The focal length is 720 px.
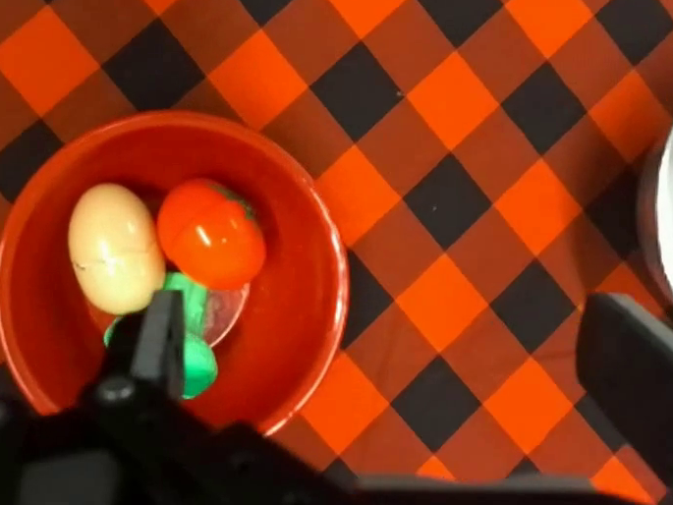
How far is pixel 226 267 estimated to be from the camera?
33.7 centimetres

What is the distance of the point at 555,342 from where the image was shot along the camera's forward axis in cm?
44.3

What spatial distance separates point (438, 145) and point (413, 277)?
0.076 m

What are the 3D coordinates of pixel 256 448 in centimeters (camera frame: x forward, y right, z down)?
(9.5, -1.1, 2.6)

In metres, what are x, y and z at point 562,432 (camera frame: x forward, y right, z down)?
(0.446, 0.130, 0.105)

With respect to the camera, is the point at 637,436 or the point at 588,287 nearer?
the point at 637,436

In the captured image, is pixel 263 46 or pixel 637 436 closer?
pixel 637 436

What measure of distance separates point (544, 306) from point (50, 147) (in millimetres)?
293

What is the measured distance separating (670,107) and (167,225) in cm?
31.3

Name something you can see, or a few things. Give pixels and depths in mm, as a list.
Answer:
- red tomato (212, 233): 331 mm
- tan egg (115, 251): 329 mm
- broccoli (200, 366): 339 mm

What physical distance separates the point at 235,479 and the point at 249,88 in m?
0.324

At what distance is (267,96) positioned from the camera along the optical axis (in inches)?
15.42

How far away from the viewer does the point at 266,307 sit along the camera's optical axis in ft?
1.250

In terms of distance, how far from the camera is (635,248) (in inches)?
17.92

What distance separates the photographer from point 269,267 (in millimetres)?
382

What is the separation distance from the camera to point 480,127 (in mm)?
426

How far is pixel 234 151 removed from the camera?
0.342 m

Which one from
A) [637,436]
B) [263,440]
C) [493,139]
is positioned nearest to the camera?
[263,440]
